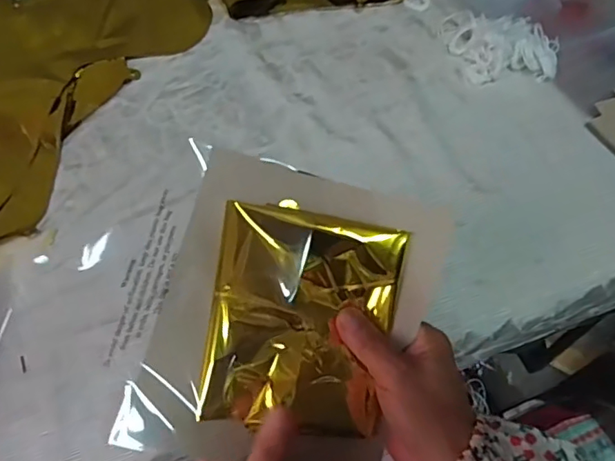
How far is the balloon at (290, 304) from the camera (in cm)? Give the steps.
Edges: (289, 200), (255, 430)
Real size ≈ 14.8 cm
Apparent size = sqrt((289 - 255)^2 + (430 - 200)^2) = 232 px
Focal length ≈ 520 px
Depth = focal length * real size / apparent size = 520 * 14.8 / 232 = 33.2 cm
